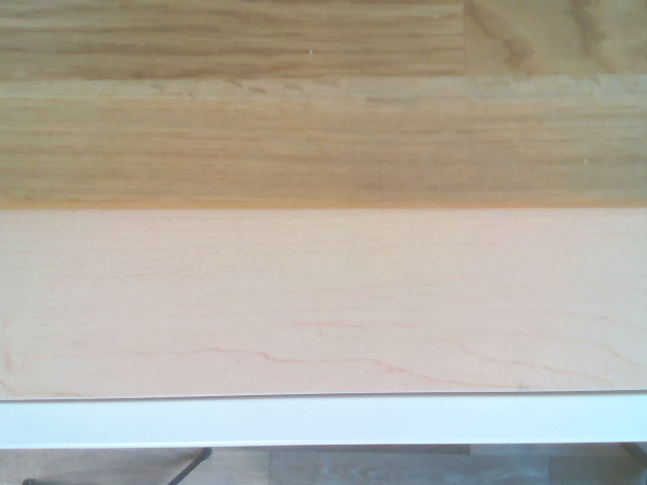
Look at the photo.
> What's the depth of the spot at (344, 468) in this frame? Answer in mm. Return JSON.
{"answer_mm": 635}
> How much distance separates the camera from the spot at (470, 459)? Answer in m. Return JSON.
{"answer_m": 0.630}
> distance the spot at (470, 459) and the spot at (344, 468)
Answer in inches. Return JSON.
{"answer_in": 5.1}
